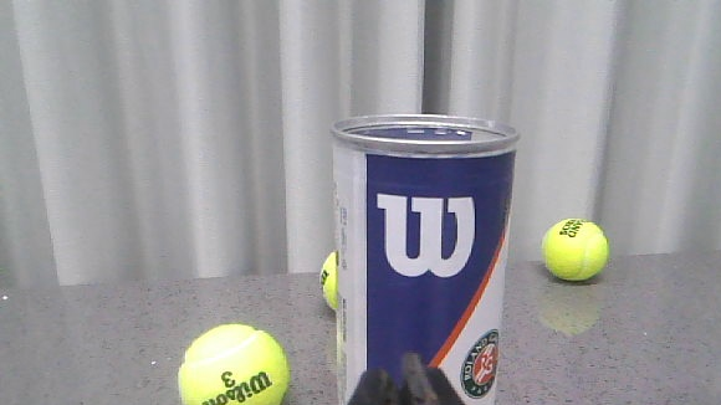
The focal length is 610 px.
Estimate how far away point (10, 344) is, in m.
0.51
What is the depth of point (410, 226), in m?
0.22
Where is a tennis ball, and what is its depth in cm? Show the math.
Position in the image: (233, 378)
Edge pixels: (178, 377), (289, 377)
Span in the image = 289 - 178 = 111 px
Actual span ~ 6.8 cm
Depth = focal length * actual span / span in the image = 610 * 6.8 / 111 = 37.4 cm
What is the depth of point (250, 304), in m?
0.59
